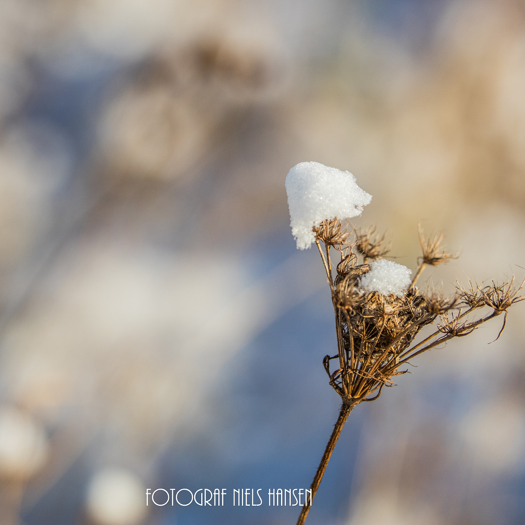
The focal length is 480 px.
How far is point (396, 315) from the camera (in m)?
0.11
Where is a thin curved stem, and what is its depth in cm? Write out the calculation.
Pixel: (326, 459)
Opposite edges: (299, 524), (347, 405)
Apparent span = √((347 − 299)² + (524 − 405)²) = 128 px
True span ≈ 2.8 cm
Distance from the camera = focal length × true span ÷ apparent span = 480 × 2.8 ÷ 128 = 10.5 cm
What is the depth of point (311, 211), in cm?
11.6
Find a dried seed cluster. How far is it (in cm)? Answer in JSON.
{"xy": [392, 314], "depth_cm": 11.2}
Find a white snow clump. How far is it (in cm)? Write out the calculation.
Pixel: (321, 198)
Opposite edges: (291, 213), (356, 180)
Apparent span = √((356 − 291)² + (213 − 180)²) = 73 px
True span ≈ 1.8 cm
Distance from the camera = focal length × true span ÷ apparent span = 480 × 1.8 ÷ 73 = 11.8 cm
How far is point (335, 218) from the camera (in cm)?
11.6
